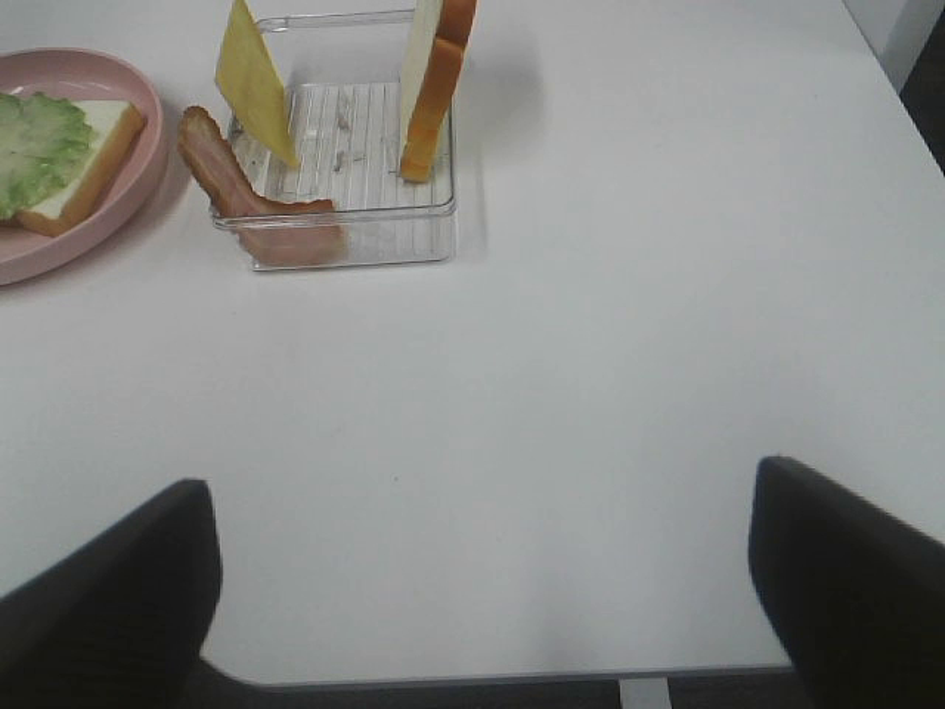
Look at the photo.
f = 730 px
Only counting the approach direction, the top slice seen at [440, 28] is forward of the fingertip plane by 321 mm.
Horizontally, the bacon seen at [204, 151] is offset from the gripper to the left.
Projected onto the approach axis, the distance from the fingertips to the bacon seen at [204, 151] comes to 297 mm.
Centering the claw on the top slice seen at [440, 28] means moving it 10 mm to the left and 80 mm up.
